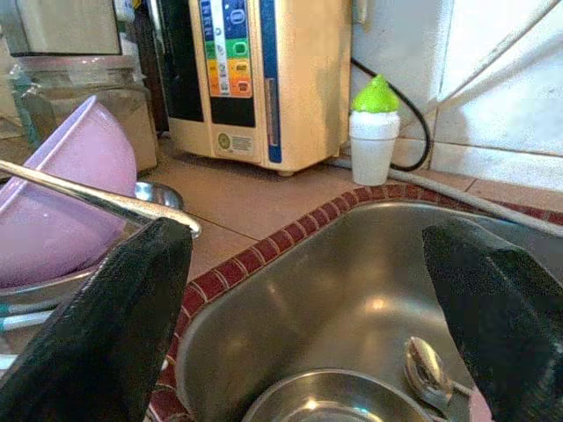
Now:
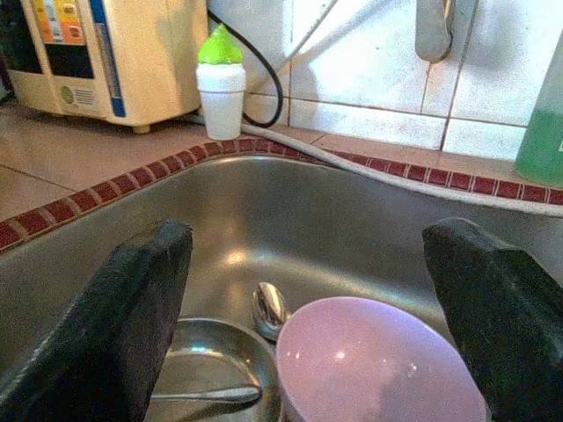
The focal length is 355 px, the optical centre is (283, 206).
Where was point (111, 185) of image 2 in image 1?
[285, 235]
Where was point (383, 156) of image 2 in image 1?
[561, 208]
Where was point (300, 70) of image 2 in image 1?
[449, 114]
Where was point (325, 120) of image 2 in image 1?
[474, 165]
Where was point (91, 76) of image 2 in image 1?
[252, 125]
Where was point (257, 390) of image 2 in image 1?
out of view
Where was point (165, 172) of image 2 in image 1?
[326, 220]
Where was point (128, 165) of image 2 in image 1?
[291, 212]
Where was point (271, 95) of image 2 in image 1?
[417, 139]
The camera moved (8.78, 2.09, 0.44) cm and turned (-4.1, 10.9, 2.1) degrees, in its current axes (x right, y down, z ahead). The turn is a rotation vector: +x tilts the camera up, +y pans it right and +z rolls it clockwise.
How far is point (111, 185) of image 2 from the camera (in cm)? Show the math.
Same point in image 1: (285, 235)
Lens distortion: small
Corrected for the turn = (285, 235) rotated by (4.1, -10.9, -2.1) degrees = (217, 211)
Disparity in x = 217 - 111 = 106 px
Pixels from centre = 217 - 283 = -66 px
Depth = (focal length * move right - pixels from centre * move ahead) / disparity = (355 * 8.78 - (-66) * 0.44) / 106 = (3116.9 - (-29.04)) / 106 = 3145.94 / 106 = 29.7 cm
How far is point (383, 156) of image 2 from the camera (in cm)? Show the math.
Same point in image 1: (561, 208)
Lens distortion: small
Corrected for the turn = (561, 208) rotated by (4.1, -10.9, -2.1) degrees = (465, 176)
Disparity in x = 465 - 383 = 82 px
Pixels from centre = 465 - 283 = 182 px
Depth = (focal length * move right - pixels from centre * move ahead) / disparity = (355 * 8.78 - 182 * 0.44) / 82 = (3116.9 - 80.08) / 82 = 3036.82 / 82 = 37.0 cm
